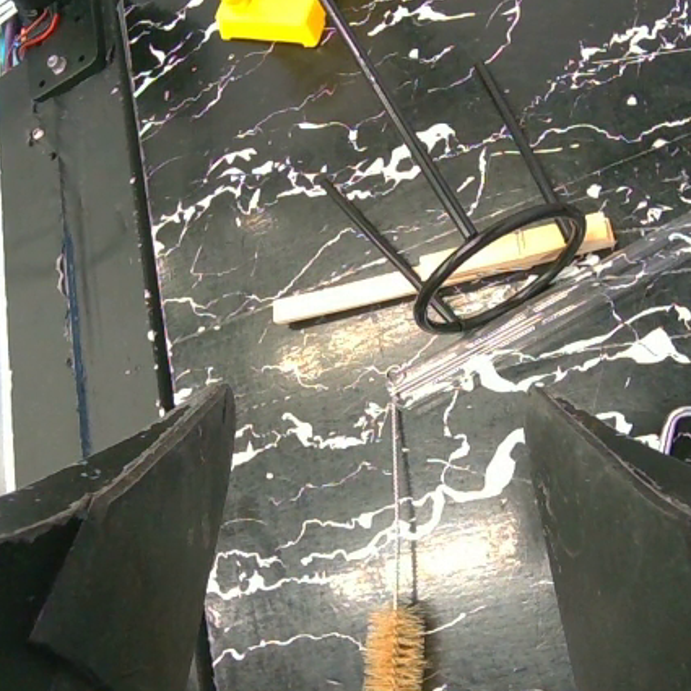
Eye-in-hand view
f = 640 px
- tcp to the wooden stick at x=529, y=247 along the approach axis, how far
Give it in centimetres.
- It's 13.2 centimetres.
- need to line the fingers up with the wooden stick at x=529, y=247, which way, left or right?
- I'd say right.
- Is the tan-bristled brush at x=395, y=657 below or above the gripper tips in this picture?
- In the picture, the tan-bristled brush at x=395, y=657 is below the gripper tips.
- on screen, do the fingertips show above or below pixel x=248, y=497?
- The fingertips appear above pixel x=248, y=497 in the photo.
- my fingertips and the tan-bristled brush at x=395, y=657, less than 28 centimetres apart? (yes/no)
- yes
